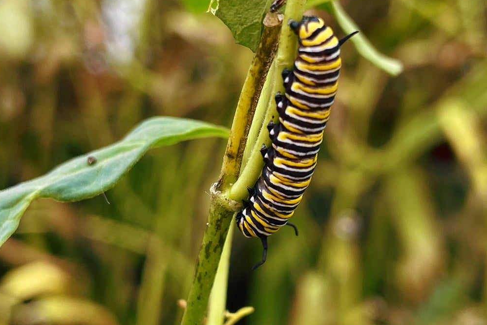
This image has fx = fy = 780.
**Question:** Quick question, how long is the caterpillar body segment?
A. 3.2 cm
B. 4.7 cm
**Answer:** B.

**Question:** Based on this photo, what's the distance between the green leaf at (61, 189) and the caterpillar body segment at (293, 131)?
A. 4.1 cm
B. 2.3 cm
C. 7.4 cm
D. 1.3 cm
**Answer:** A.

